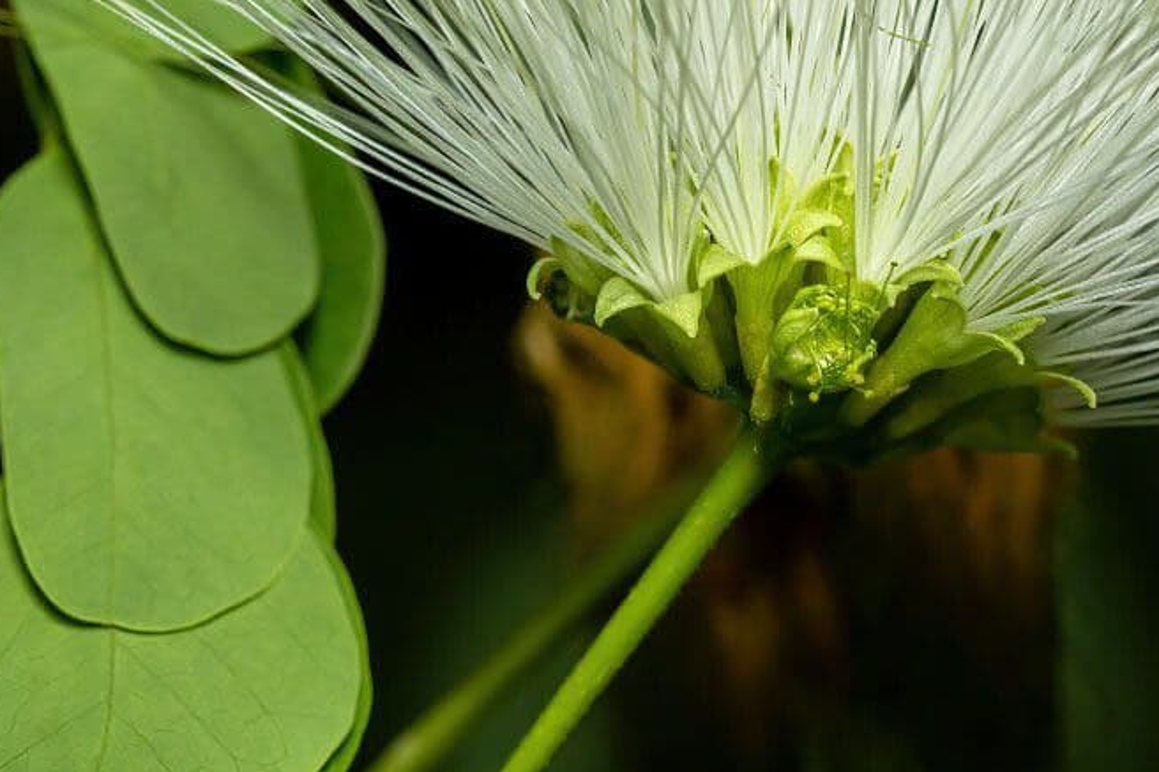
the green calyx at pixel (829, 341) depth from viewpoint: 8 centimetres
